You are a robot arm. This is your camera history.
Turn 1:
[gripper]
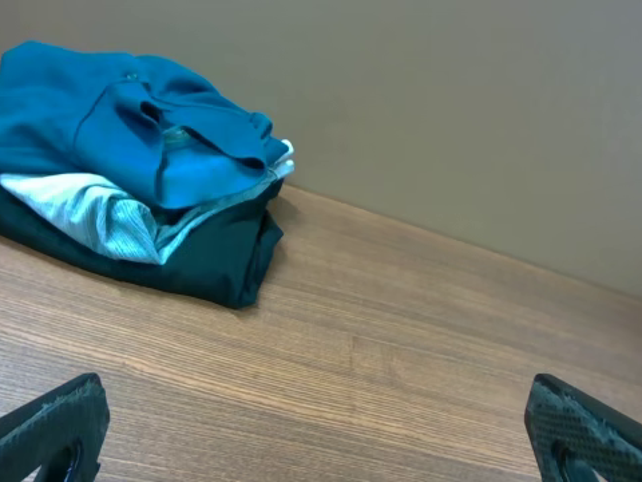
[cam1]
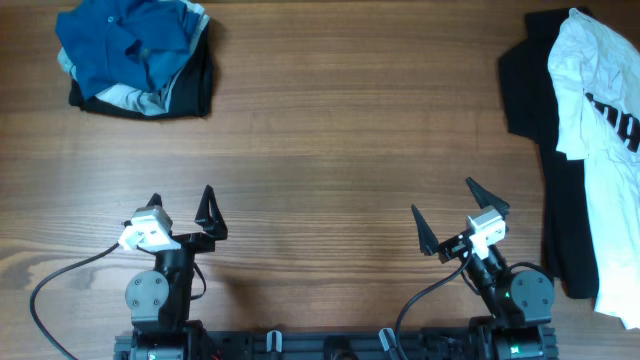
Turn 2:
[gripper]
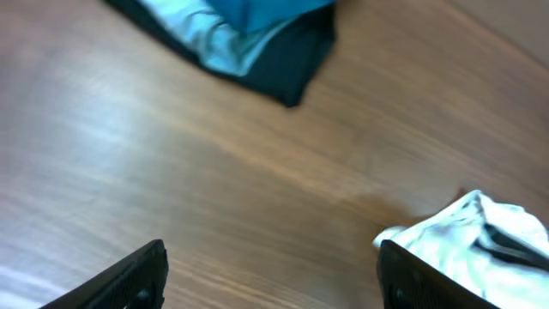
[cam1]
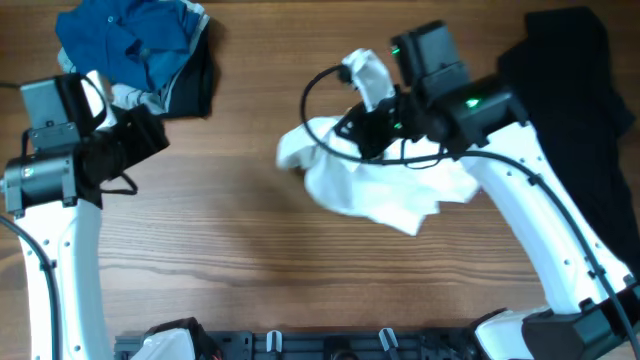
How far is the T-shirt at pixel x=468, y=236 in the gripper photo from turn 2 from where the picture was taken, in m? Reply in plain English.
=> The T-shirt at pixel x=468, y=236 in the gripper photo from turn 2 has a depth from the camera of 0.395 m.
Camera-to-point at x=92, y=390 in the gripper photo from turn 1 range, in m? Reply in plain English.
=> Looking through the camera, the point at x=92, y=390 in the gripper photo from turn 1 is about 0.090 m away.
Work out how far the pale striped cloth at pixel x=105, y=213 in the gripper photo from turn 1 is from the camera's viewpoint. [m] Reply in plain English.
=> From where the picture was taken, the pale striped cloth at pixel x=105, y=213 in the gripper photo from turn 1 is about 0.324 m away.
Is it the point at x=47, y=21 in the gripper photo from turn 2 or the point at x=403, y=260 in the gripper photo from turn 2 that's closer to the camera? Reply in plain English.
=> Of the point at x=403, y=260 in the gripper photo from turn 2 and the point at x=47, y=21 in the gripper photo from turn 2, the one nearer the lens is the point at x=403, y=260 in the gripper photo from turn 2.
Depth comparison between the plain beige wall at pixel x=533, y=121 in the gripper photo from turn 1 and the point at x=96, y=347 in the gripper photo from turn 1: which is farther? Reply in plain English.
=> Between the plain beige wall at pixel x=533, y=121 in the gripper photo from turn 1 and the point at x=96, y=347 in the gripper photo from turn 1, the object deeper in the scene is the plain beige wall at pixel x=533, y=121 in the gripper photo from turn 1.
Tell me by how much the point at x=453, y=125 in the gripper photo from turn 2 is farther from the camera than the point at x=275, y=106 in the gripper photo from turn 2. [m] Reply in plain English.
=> The front-to-back separation from the point at x=275, y=106 in the gripper photo from turn 2 back to the point at x=453, y=125 in the gripper photo from turn 2 is 0.072 m.
